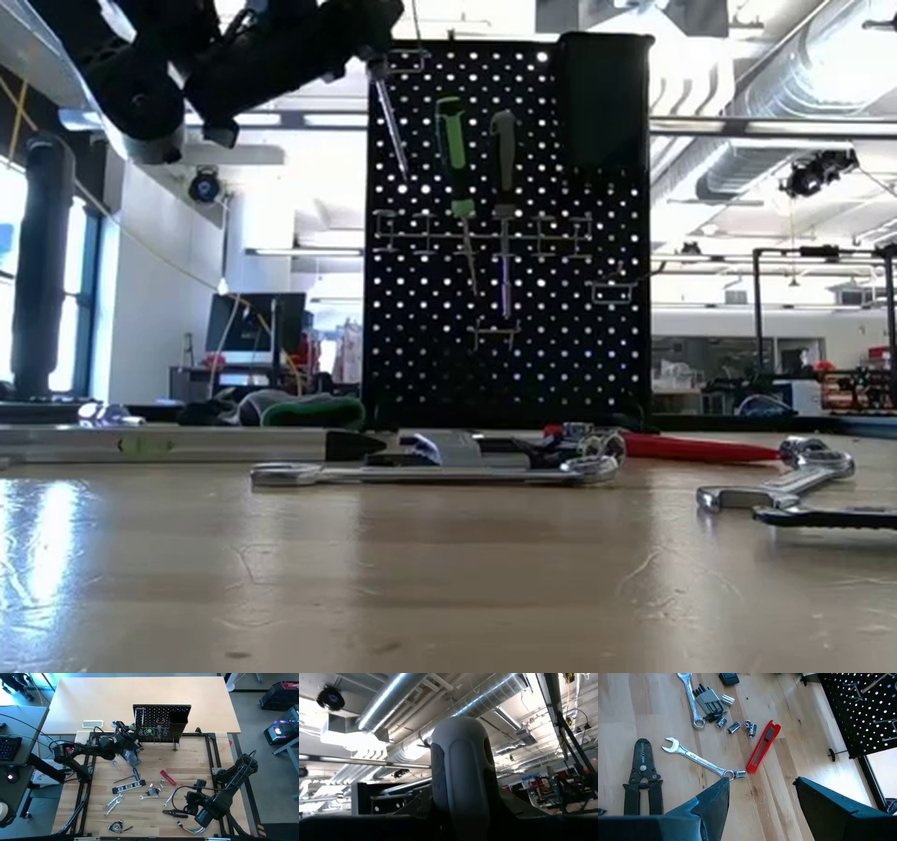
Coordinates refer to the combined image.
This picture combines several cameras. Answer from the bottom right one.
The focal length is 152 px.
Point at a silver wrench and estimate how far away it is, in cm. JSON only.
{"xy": [699, 759], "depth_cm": 28.0}
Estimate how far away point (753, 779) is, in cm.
32.1
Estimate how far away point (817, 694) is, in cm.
50.0
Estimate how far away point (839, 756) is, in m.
0.463
